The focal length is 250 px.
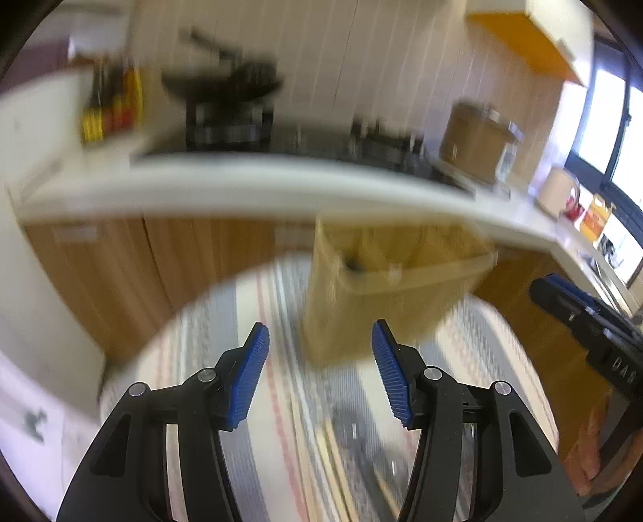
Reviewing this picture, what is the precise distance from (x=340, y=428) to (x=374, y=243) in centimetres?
19.0

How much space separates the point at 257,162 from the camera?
0.367 metres

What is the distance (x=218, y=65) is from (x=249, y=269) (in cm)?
40.1

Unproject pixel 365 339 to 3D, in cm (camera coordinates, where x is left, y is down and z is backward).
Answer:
(-4.3, 7.0, -22.7)

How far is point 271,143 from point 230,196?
0.213 m

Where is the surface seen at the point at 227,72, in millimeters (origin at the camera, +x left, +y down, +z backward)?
(167, -347, -318)

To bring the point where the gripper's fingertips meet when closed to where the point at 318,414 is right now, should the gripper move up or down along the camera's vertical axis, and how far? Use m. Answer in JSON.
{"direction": "down", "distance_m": 0.115}

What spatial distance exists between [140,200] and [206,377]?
0.344 m

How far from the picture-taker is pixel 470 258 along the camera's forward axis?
0.242 meters

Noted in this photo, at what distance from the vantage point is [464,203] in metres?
0.431

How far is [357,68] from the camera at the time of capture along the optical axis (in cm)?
65.6

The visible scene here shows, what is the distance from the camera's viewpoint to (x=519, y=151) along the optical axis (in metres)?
0.875

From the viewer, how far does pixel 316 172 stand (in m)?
0.370

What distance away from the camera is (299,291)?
33.1 cm

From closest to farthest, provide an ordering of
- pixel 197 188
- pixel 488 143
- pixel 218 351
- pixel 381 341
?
pixel 381 341
pixel 218 351
pixel 197 188
pixel 488 143

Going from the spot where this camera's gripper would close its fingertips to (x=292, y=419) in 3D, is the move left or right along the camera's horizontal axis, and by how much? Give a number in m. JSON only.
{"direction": "left", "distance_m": 0.028}

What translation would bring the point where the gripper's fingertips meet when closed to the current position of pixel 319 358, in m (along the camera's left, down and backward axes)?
(0.001, 0.059, -0.109)

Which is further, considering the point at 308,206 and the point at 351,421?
the point at 308,206

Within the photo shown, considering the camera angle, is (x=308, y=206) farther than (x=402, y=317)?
Yes

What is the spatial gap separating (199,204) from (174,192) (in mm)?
44

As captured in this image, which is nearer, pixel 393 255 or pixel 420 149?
pixel 393 255

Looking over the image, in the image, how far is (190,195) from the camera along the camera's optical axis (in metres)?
0.304

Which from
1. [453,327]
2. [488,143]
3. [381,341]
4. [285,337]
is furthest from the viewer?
[488,143]

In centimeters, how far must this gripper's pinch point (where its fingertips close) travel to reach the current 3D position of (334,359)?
13.3

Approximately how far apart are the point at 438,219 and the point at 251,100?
462 millimetres

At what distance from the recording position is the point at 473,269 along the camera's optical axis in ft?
0.655

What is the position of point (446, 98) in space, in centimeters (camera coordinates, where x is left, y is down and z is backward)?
(-51.2, -68.8, -74.4)
